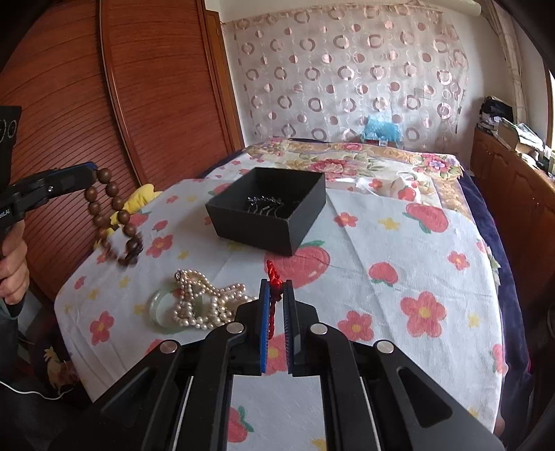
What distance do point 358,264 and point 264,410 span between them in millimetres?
182

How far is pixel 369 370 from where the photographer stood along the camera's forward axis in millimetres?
63

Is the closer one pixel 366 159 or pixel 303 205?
pixel 303 205

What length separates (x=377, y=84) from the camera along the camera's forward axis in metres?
1.402

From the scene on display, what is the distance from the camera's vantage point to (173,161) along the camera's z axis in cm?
99.6

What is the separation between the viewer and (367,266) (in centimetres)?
22.8

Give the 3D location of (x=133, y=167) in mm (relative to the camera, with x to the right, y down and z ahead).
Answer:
(-651, -303, 782)

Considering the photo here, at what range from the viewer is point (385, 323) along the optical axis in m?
0.171

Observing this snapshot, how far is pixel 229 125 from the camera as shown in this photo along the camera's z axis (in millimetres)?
1326

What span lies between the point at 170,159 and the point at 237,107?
1.522 metres

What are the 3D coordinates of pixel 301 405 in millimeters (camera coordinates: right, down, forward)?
(20, 137, 130)

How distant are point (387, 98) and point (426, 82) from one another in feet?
1.441

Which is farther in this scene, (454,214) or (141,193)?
(141,193)

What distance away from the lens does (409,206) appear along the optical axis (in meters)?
0.300

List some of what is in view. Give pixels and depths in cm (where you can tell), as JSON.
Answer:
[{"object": "red cord bracelet", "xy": [273, 281]}, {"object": "open black box", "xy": [270, 211]}, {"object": "wooden wardrobe", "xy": [121, 104], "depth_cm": 61.8}, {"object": "pearl necklace", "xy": [204, 301]}, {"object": "pale green bangle", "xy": [159, 308]}]

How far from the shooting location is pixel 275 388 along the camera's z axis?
0.145 metres

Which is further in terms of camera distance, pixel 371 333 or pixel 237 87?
pixel 237 87

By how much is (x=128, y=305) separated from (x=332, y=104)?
2.112 metres
